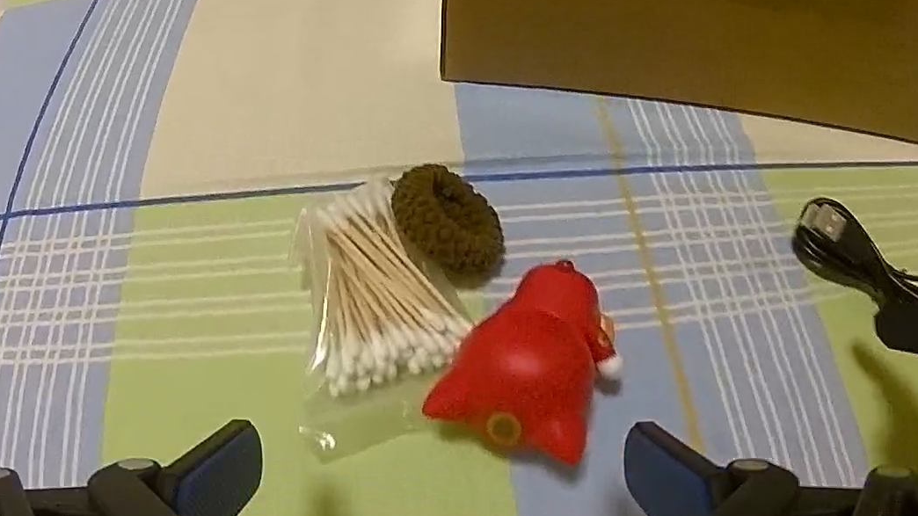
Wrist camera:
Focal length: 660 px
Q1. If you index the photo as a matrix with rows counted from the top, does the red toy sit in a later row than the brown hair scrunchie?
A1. Yes.

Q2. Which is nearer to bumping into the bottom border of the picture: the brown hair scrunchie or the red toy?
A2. The red toy.

